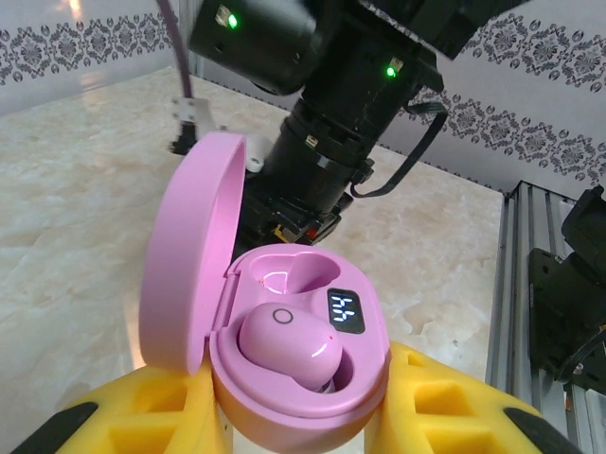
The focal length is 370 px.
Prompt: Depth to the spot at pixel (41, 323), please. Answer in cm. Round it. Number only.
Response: 31

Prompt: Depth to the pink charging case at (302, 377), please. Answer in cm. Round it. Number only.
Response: 7

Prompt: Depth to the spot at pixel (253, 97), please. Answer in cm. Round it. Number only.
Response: 75

